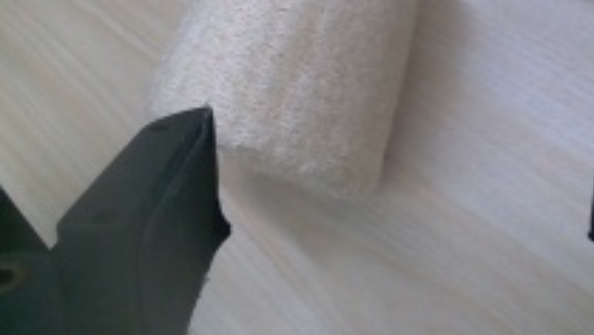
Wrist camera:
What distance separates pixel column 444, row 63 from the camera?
The depth is 18.8 cm.
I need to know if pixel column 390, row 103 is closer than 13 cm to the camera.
No
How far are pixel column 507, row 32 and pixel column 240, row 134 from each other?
Somewhere around 9.1 cm.
